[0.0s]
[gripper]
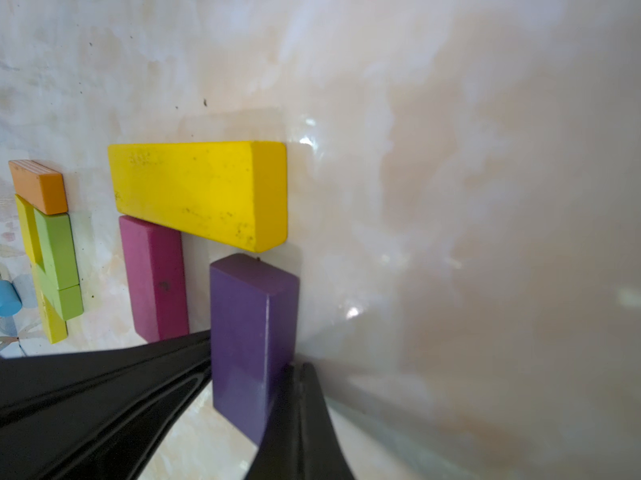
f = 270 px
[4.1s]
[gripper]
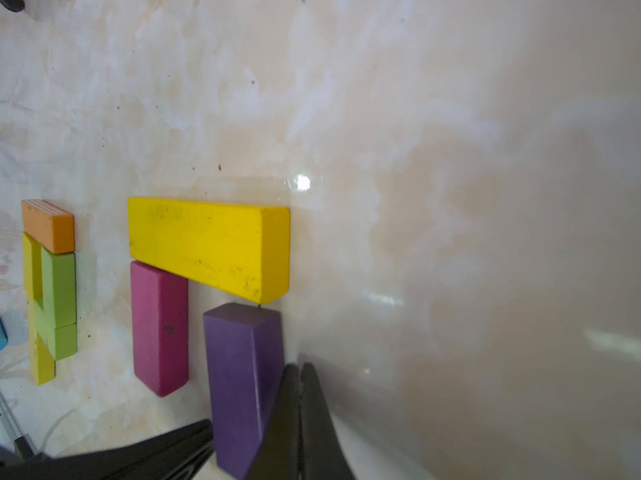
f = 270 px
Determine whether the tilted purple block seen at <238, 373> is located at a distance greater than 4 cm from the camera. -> yes
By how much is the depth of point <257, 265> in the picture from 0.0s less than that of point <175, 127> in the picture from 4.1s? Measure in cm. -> 3.5 cm
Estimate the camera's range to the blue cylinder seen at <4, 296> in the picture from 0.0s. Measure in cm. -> 40.4 cm
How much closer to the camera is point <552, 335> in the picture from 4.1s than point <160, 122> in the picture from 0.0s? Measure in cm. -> 5.0 cm
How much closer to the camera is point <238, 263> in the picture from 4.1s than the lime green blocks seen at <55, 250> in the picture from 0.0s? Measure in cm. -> 11.1 cm
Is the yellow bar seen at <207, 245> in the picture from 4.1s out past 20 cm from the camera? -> no
